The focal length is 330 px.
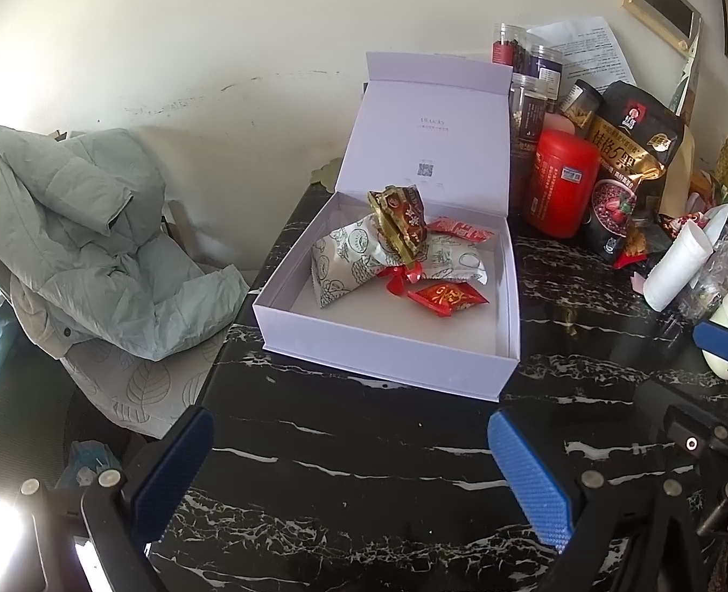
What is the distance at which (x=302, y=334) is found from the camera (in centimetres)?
27.7

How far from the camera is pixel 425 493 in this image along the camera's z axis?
8.34 inches

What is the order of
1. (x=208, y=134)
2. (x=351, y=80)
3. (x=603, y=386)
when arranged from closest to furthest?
(x=603, y=386), (x=351, y=80), (x=208, y=134)

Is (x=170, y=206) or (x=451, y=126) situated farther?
(x=170, y=206)

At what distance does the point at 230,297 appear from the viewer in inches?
27.69

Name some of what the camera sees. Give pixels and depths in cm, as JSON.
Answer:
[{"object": "black marble table", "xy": [363, 475], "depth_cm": 22.4}, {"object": "open white box", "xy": [390, 352], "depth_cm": 25.8}]

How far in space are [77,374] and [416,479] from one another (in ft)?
2.26

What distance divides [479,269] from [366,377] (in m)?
0.17

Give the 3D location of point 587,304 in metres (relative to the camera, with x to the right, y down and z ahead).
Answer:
(0.286, 0.007, 0.353)

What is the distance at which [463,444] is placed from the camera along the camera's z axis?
240 millimetres

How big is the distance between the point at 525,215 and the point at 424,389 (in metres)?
0.36

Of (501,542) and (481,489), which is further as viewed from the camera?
(481,489)

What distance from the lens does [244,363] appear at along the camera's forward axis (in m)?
0.30

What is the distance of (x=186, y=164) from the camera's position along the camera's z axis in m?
0.70

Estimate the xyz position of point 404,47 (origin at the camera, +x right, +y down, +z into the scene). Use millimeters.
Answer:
(78, -458, 479)

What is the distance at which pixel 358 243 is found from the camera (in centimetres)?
33.1

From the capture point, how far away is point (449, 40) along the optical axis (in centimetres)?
45.4

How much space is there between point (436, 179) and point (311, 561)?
0.42m
